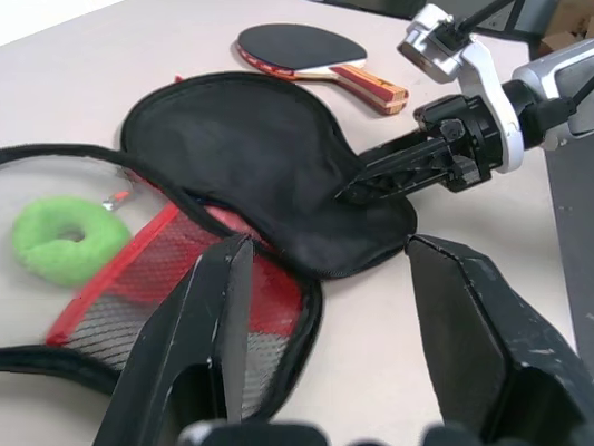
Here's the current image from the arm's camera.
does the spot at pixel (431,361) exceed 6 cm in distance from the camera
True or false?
True.
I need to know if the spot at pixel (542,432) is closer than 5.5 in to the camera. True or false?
True.
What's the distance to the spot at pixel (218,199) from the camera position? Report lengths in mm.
Depth: 301 mm.
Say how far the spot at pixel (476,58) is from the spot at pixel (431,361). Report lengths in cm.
My estimate is 23.2 cm.
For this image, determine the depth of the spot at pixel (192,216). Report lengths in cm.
Roughly 28.5 cm from the viewpoint.
